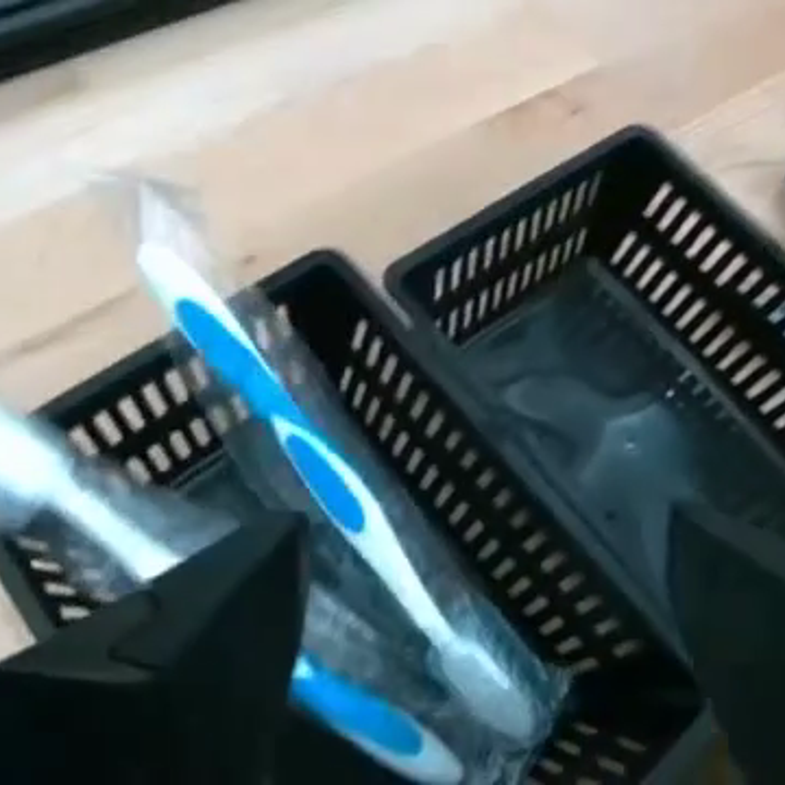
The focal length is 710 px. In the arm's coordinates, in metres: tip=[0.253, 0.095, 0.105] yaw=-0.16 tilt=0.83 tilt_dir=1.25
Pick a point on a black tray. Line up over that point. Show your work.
Black tray: at (683, 382)
Spot straight below the gripper: (412, 607)
Gap right in the image ≈ 0.102 m
Gap up in the image ≈ 0.087 m
Image right, in the arm's axes = (cos(yaw), sin(yaw)) = (cos(-0.16), sin(-0.16)) = (0.987, -0.159)
Image up, in the arm's axes = (-sin(yaw), cos(yaw)) = (0.159, 0.987)
Move = gap right × image right + gap up × image up = 0.102 × (0.987, -0.159) + 0.087 × (0.159, 0.987) = (0.115, 0.070) m
New position = tip + move = (0.253, 0.095) + (0.115, 0.070) = (0.368, 0.165) m
Length of the move = √(0.115² + 0.070²) = 0.135 m
Already lined up (within 0.02 m)? 0.135 ≥ 0.02, so no
